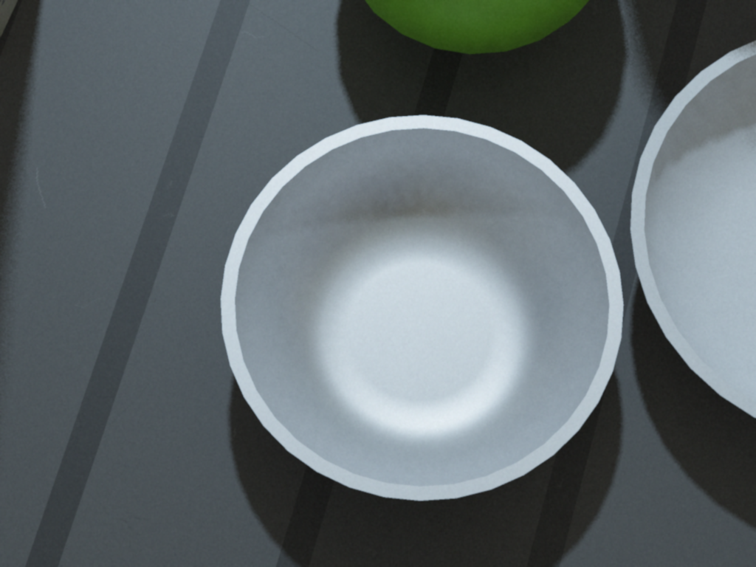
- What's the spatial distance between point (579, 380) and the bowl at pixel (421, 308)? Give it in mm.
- They're about 43 mm apart.
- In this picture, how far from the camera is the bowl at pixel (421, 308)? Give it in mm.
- About 443 mm.
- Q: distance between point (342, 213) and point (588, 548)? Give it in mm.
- It's about 94 mm.
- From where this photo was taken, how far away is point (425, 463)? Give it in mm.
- I'd say 425 mm.
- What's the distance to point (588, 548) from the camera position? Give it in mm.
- Roughly 430 mm from the viewpoint.
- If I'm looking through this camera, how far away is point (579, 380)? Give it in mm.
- Roughly 422 mm from the viewpoint.
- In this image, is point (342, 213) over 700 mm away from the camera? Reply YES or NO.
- NO.
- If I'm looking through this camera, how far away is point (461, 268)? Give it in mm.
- About 446 mm from the camera.
